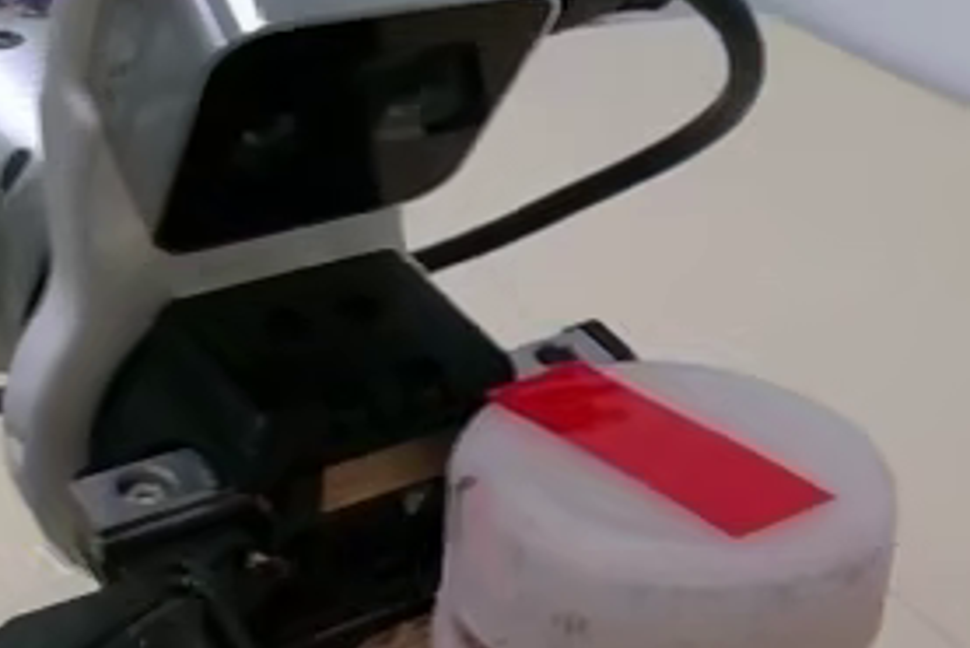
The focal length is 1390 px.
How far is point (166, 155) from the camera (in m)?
0.146
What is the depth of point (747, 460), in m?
0.125
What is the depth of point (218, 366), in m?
0.165
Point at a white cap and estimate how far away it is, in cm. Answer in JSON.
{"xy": [583, 576], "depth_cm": 11.3}
